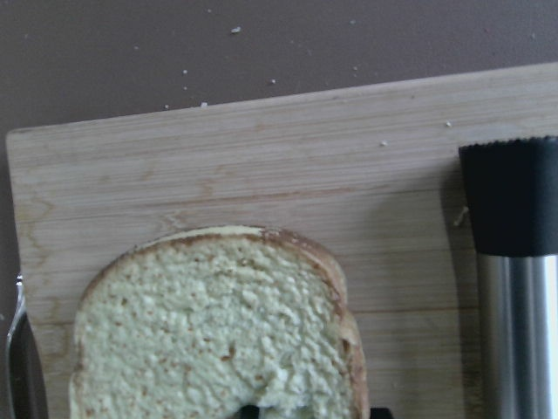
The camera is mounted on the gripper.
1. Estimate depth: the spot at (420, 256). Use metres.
0.151 m
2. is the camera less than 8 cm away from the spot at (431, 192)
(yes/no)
No
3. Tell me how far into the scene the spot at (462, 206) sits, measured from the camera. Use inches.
5.8 in
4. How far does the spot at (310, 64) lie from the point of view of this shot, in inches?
6.7 in
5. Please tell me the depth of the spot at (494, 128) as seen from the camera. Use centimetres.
14.6 cm
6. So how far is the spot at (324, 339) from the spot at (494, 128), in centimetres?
9.7 cm
